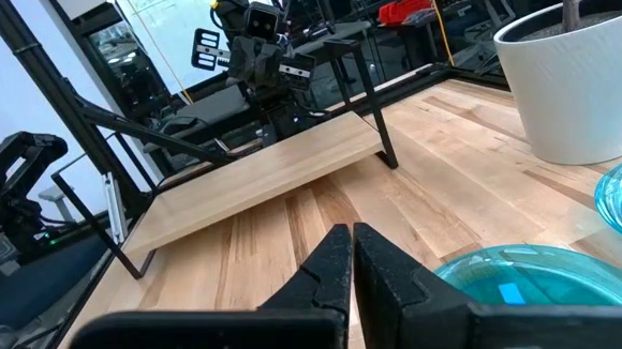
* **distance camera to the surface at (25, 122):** 2540 millimeters
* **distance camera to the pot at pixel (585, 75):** 293 millimeters
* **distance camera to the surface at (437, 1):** 2216 millimeters
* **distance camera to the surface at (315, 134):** 607 millimeters
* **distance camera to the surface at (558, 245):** 275 millimeters
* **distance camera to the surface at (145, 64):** 3052 millimeters
